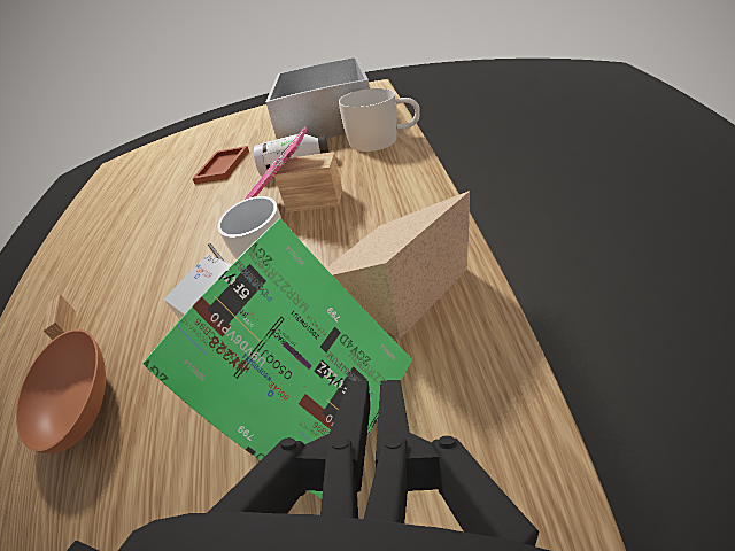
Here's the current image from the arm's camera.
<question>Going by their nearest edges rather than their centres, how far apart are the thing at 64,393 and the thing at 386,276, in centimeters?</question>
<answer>Roughly 26 cm.</answer>
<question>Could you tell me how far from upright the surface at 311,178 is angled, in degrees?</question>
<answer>Roughly 0°.</answer>
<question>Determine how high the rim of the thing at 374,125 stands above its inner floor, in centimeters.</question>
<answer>Roughly 8 cm.</answer>
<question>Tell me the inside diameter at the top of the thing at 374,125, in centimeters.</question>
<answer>Roughly 9 cm.</answer>
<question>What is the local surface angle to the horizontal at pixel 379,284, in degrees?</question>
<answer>Roughly 90°.</answer>
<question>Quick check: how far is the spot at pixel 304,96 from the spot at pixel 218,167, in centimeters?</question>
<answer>Roughly 22 cm.</answer>
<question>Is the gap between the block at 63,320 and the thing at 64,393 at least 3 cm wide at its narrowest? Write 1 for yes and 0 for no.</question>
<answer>1</answer>
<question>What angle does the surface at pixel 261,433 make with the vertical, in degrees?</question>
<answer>Roughly 38°.</answer>
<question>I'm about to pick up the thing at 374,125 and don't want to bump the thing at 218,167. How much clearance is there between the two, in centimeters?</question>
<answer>Roughly 22 cm.</answer>
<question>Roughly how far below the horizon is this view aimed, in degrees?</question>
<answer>Roughly 45°.</answer>
